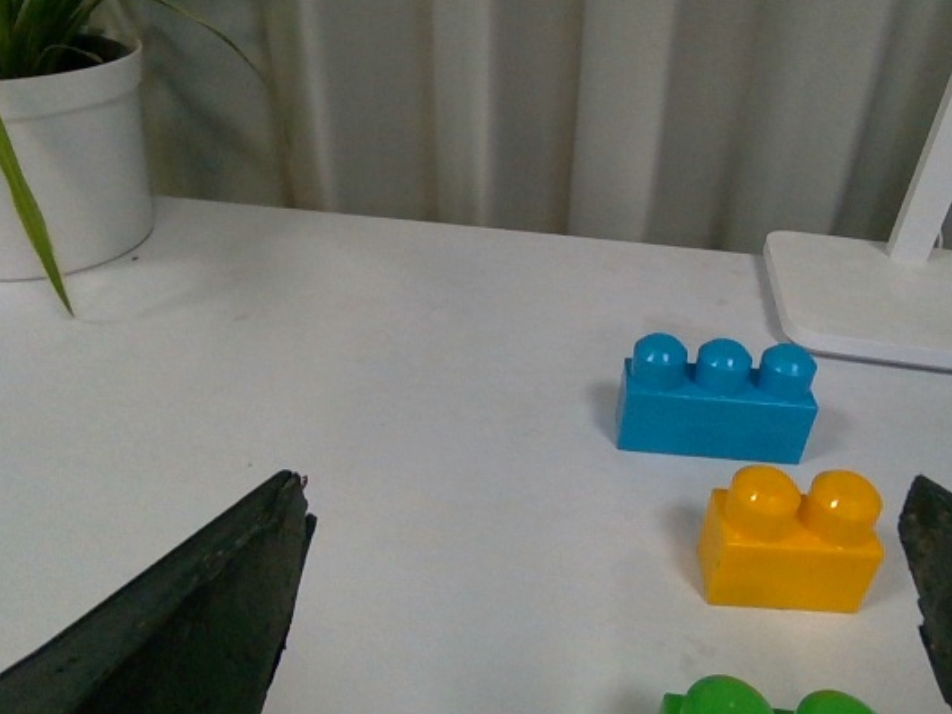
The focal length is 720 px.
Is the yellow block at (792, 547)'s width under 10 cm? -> yes
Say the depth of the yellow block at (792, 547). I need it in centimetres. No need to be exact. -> 28
